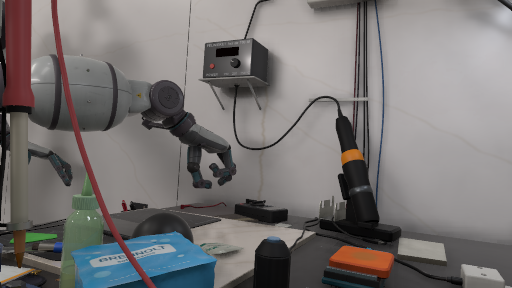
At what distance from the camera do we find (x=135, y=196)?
1163 mm

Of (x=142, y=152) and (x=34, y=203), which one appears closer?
(x=142, y=152)

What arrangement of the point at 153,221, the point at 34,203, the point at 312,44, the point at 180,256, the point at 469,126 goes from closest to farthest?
1. the point at 180,256
2. the point at 153,221
3. the point at 469,126
4. the point at 312,44
5. the point at 34,203

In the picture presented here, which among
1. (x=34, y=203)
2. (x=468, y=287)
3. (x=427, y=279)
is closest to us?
(x=468, y=287)

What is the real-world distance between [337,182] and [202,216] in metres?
0.349

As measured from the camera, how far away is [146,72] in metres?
1.174

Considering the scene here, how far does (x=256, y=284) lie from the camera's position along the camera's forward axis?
1.130 feet

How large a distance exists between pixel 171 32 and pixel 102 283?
1.019 meters

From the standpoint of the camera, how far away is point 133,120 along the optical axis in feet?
3.894

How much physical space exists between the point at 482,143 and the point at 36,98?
87.2cm

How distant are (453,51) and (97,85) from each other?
75.1 cm

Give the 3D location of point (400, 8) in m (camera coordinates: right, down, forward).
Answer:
(0.347, -0.325, 0.835)

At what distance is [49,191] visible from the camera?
4.446 ft

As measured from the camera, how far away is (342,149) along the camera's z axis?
77.1cm

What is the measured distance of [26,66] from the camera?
27.3cm

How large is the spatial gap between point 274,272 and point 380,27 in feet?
2.359

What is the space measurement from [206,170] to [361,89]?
1.636 ft

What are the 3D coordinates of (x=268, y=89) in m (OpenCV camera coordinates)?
(0.035, -0.153, 0.974)

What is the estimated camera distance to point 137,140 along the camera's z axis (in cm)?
117.4

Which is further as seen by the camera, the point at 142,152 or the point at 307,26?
the point at 142,152

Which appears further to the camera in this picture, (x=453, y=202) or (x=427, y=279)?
(x=453, y=202)

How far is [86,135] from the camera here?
4.210 ft

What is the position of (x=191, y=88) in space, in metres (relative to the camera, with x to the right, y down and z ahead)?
(-0.202, -0.174, 1.089)
